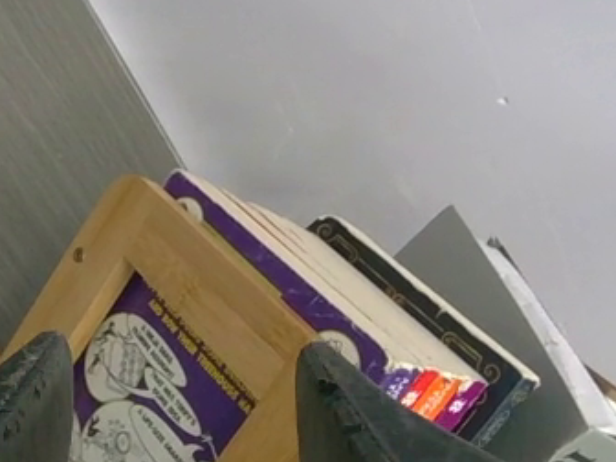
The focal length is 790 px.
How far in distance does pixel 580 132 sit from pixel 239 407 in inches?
14.01

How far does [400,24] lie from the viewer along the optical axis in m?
0.535

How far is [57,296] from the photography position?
1.077ft

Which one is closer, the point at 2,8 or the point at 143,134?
the point at 2,8

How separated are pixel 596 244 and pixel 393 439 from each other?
0.529 meters

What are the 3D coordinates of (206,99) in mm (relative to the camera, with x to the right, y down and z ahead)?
(-79, -99, 602)

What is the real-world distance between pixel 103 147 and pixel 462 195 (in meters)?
0.259

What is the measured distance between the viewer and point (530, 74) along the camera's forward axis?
53.3cm

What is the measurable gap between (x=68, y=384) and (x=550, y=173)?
0.479 m

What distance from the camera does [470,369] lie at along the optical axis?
0.326 m

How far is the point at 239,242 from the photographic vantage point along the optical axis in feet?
0.980

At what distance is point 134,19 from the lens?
22.62 inches

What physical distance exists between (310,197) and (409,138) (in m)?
0.094

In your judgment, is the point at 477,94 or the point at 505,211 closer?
the point at 477,94

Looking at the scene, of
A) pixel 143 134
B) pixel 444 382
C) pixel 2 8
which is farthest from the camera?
pixel 143 134

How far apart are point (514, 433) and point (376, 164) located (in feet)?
0.913

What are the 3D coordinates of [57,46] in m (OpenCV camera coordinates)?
(-0.168, -0.123, 0.517)

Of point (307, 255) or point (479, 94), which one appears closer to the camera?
point (307, 255)

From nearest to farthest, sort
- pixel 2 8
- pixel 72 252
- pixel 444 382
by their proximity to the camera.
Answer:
pixel 444 382, pixel 72 252, pixel 2 8

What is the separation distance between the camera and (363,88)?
1.859ft

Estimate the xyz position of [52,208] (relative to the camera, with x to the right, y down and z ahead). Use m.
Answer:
(-0.161, -0.015, 0.481)

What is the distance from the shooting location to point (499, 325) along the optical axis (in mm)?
400

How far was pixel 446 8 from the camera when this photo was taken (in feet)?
1.711
